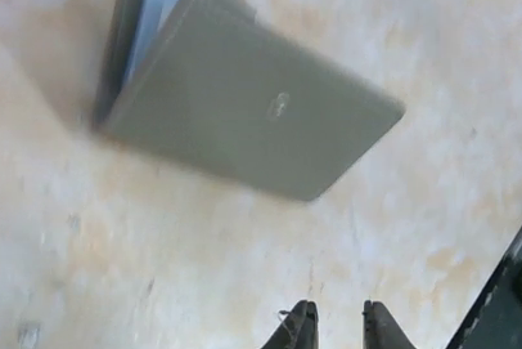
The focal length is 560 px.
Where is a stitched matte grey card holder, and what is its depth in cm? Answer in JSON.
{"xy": [223, 98], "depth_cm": 21.9}
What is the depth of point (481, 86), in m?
0.42
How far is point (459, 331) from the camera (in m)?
0.36
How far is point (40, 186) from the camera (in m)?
0.20
